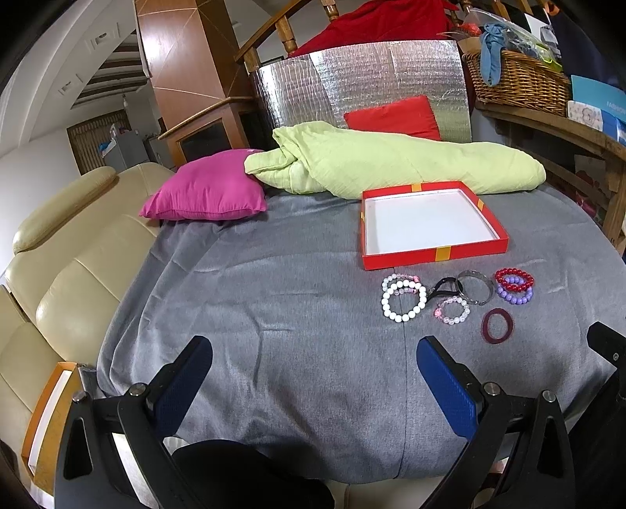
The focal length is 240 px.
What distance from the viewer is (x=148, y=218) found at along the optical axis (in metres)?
0.660

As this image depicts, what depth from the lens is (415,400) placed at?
21.5 cm

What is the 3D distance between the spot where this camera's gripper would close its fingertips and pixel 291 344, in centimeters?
20.4

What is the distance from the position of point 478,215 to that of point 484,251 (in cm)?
13.4

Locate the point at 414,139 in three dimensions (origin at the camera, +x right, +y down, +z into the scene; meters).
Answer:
(0.272, -0.348, 0.535)

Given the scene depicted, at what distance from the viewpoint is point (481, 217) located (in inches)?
15.95

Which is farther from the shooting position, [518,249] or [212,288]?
[212,288]

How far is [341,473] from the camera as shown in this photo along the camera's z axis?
18.1cm

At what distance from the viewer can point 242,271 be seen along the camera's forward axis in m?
0.494

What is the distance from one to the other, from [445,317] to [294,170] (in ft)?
1.665

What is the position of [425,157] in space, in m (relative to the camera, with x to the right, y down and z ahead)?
(0.283, -0.278, 0.508)

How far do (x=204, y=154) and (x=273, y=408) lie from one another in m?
1.118

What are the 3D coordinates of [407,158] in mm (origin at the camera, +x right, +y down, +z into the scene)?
(235, -273, 517)

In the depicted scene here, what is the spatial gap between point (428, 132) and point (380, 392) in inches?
41.30

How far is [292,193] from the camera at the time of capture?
2.199 ft

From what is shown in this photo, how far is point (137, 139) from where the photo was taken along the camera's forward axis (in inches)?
117.88

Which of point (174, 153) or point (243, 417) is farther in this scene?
point (174, 153)

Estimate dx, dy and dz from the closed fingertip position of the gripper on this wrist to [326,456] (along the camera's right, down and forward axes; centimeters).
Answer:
(1.5, 16.5, 6.9)

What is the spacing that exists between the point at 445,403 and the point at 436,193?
577mm

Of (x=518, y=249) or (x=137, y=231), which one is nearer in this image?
(x=518, y=249)

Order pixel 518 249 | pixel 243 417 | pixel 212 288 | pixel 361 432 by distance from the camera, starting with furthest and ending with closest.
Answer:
1. pixel 212 288
2. pixel 518 249
3. pixel 243 417
4. pixel 361 432

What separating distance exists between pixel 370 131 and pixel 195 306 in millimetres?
984

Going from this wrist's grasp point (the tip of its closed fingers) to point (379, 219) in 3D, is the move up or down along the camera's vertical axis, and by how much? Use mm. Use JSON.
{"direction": "up", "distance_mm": 144}

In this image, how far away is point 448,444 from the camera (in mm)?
165

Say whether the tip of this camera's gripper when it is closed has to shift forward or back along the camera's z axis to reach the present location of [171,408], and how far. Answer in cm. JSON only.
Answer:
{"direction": "back", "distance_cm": 6.7}

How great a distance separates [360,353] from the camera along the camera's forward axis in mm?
281

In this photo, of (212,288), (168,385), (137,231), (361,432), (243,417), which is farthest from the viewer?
(137,231)
